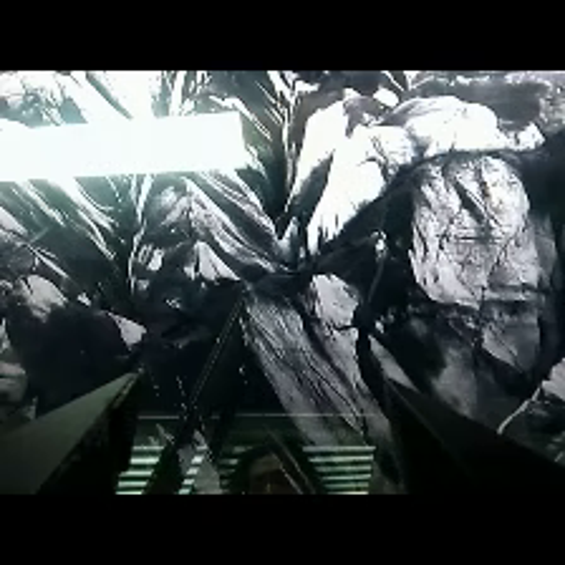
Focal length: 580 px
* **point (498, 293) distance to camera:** 30.4 centimeters
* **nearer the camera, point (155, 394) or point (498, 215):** Point (498, 215)
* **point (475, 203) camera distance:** 28.5 centimeters
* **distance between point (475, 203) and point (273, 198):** 10.0 centimeters
